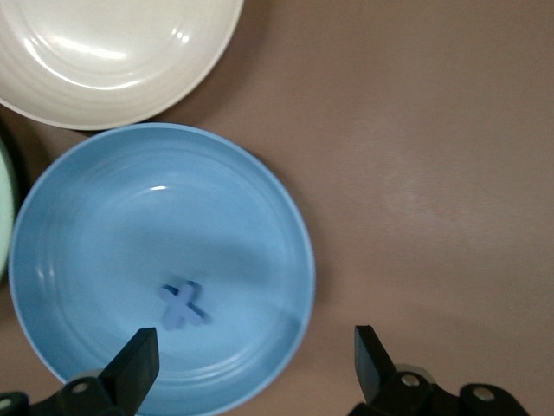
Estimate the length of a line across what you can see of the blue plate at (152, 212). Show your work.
Physical size ≈ 19.8 cm
Edges: (22, 208), (306, 328)
Size in the image = √((306 - 22)² + (328 - 208)²) = 308 px
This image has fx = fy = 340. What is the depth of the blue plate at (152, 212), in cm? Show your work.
Distance = focal length × physical size / size in the image = 340 × 19.8 / 308 = 21.9 cm
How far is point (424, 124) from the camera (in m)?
0.230
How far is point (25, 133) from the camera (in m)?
0.234
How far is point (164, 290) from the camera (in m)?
0.236
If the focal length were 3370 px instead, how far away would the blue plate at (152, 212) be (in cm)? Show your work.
Distance = focal length × physical size / size in the image = 3370 × 19.8 / 308 = 216.6 cm
